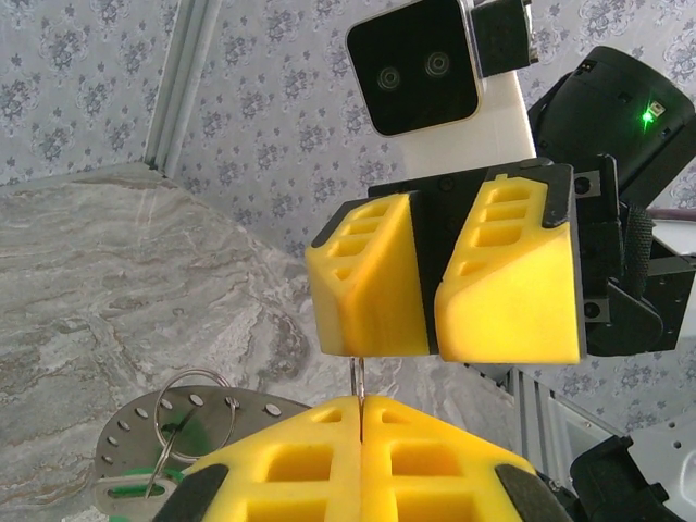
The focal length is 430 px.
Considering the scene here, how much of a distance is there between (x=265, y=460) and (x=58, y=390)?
37.4cm

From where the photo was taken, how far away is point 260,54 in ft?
2.22

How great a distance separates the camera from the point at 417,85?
0.504 feet

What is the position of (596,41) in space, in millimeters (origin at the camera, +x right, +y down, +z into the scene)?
(312, -282, 541)

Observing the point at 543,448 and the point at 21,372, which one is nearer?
the point at 21,372

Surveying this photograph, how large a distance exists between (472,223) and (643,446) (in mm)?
379

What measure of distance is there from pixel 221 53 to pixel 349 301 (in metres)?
0.72

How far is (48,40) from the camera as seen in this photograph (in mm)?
506

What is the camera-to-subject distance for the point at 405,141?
168 millimetres

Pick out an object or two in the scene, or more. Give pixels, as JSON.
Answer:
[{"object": "thin silvery wire", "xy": [357, 377]}, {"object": "keys", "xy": [139, 487]}, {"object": "keyring", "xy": [159, 405]}]

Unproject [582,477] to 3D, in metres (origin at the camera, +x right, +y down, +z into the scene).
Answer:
(0.213, 0.201, 0.393)

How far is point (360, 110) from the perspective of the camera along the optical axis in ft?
2.16

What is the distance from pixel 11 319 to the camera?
38.4cm

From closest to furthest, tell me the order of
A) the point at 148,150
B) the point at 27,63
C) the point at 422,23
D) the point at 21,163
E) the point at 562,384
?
the point at 422,23
the point at 27,63
the point at 21,163
the point at 562,384
the point at 148,150

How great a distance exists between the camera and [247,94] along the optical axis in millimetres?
706

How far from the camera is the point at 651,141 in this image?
0.20 meters

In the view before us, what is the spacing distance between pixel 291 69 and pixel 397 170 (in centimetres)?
23.0

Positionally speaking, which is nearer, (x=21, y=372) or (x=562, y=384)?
(x=21, y=372)
